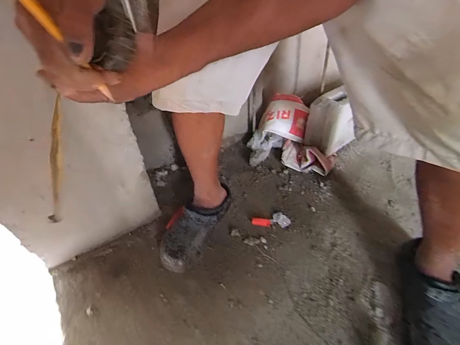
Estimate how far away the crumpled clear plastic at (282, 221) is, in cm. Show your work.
Edges: (272, 214), (289, 225)
True span ≈ 5.7 cm
Span in pixels = √((289 − 272)² + (225 − 214)²) = 20 px
Focal length ≈ 260 px
Depth = focal length × true span ÷ span in pixels = 260 × 5.7 ÷ 20 = 74.1 cm
